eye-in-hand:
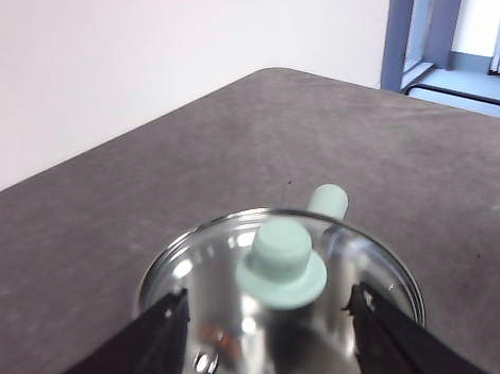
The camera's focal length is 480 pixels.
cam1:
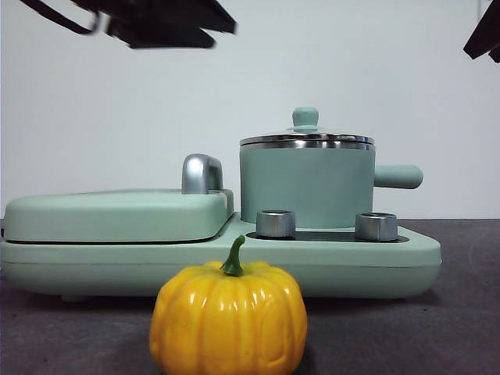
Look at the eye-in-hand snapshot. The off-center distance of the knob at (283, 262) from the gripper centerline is 0.006 m right.
